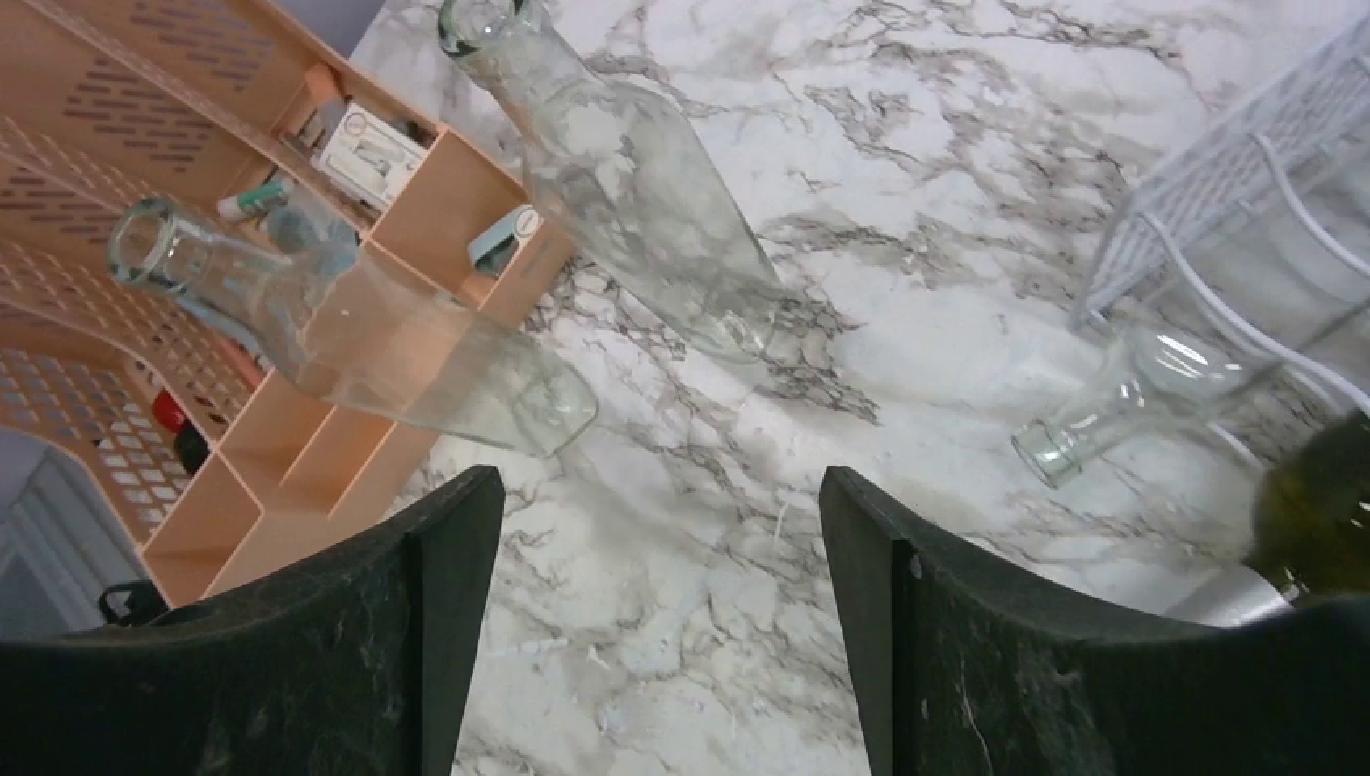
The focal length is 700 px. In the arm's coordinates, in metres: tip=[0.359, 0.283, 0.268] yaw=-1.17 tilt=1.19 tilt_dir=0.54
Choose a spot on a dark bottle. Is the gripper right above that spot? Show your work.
Dark bottle: at (1306, 565)
Where the gripper would land: (836, 556)
Offset right in the picture ≈ 0.182 m
Offset up in the picture ≈ -0.013 m
Picture right, in the arm's axes = (cos(yaw), sin(yaw)) = (cos(-1.17), sin(-1.17)) = (0.390, -0.921)
Picture up, in the arm's axes = (-sin(yaw), cos(yaw)) = (0.921, 0.390)
Move = offset right × picture right + offset up × picture up = 0.182 × (0.390, -0.921) + (-0.013) × (0.921, 0.390) = (0.059, -0.173) m
Target = tip + move = (0.359, 0.283) + (0.059, -0.173) = (0.418, 0.110) m
Length of the move = √(0.059² + (-0.173)²) = 0.183 m
Lined up (within 0.02 m)? 0.183 ≥ 0.02, so no
